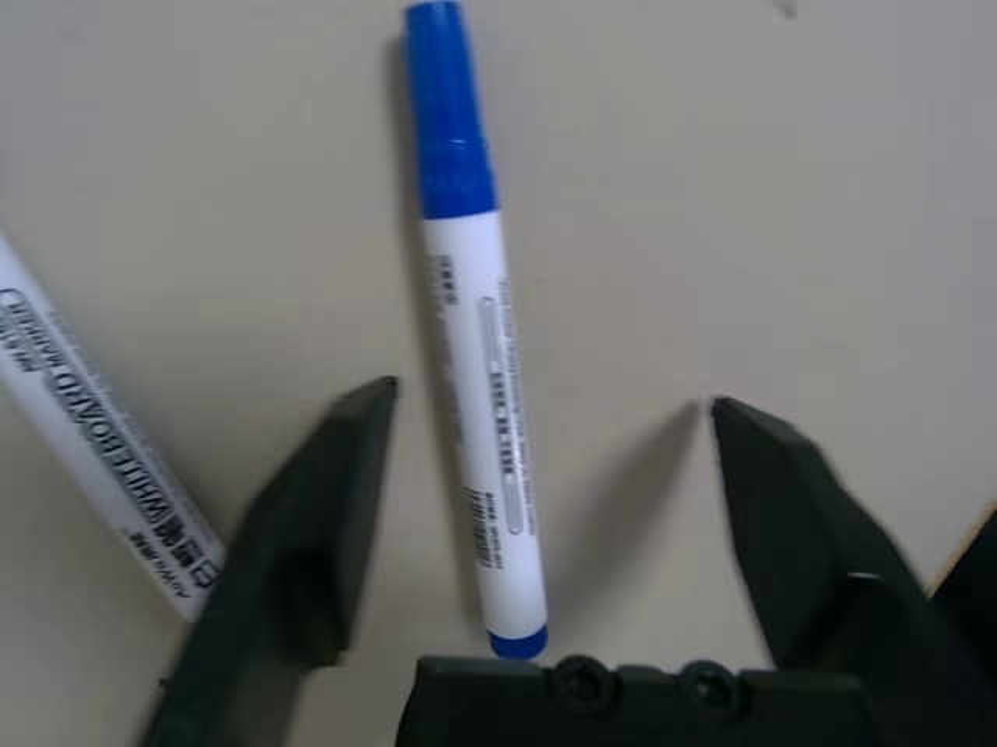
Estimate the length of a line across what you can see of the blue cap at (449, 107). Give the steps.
Actual span ≈ 1.1 cm
Edge pixels: (414, 112), (475, 105)
Apparent span = √((475 - 414)² + (112 - 105)²) = 61 px
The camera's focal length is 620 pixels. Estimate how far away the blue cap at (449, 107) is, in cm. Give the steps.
Distance from the camera = focal length × actual span / apparent span = 620 × 1.1 / 61 = 11.2 cm
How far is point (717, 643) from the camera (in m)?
0.161
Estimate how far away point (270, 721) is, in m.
0.073
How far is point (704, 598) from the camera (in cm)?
15.6
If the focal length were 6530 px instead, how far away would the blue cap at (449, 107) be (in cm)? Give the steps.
Distance from the camera = focal length × actual span / apparent span = 6530 × 1.1 / 61 = 117.8 cm
